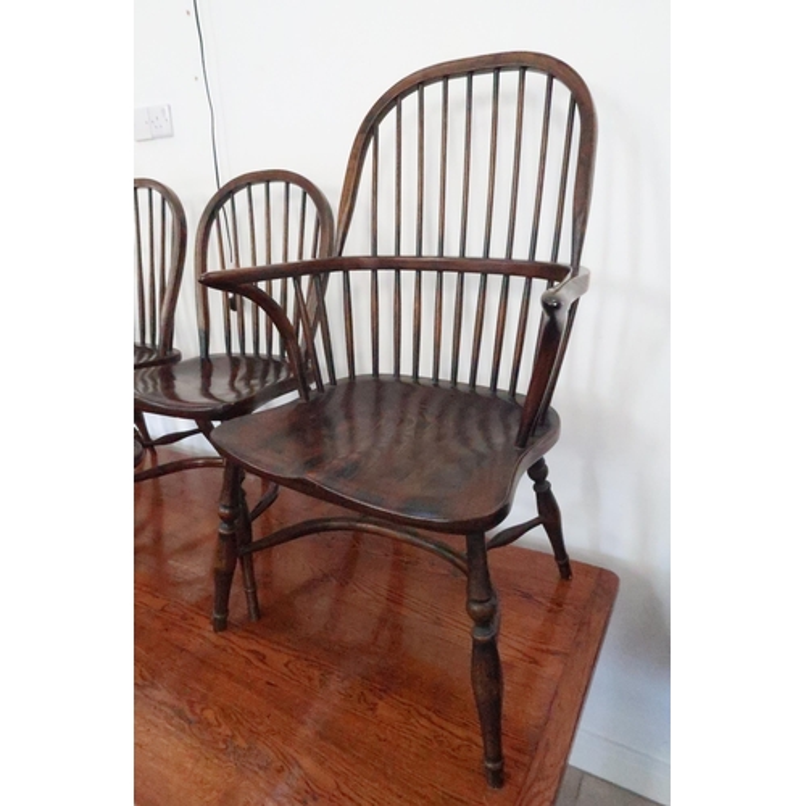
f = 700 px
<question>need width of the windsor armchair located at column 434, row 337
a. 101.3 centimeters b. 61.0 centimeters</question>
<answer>b</answer>
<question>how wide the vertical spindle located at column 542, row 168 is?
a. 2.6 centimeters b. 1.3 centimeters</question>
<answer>b</answer>
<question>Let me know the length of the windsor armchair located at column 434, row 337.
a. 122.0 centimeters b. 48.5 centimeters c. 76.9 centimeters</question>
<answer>a</answer>
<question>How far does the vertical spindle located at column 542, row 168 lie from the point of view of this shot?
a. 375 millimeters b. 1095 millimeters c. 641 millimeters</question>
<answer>b</answer>
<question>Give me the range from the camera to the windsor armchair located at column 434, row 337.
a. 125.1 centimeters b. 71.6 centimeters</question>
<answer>a</answer>
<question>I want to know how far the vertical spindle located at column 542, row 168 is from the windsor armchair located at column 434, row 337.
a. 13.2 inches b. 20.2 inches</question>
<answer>a</answer>
